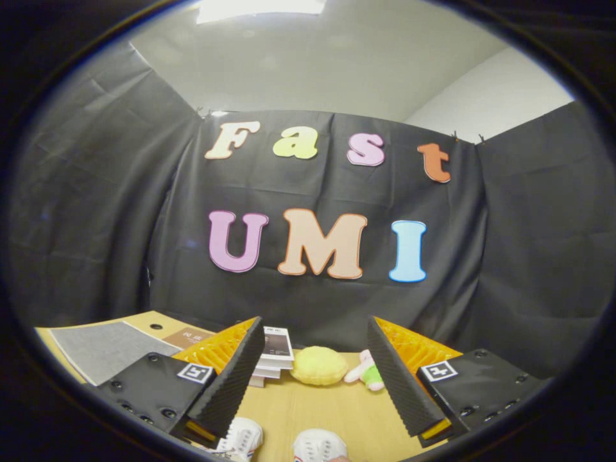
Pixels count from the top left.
the spot at pixel x=373, y=123 camera depth (cm) = 113
sensor-to-spot at pixel x=380, y=145 distance (cm) = 108
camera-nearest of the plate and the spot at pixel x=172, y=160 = Can't see any plate
small pink-and-green plush toy (x, y) = x=368, y=374
range to the yellow plush cushion (cm) = 45
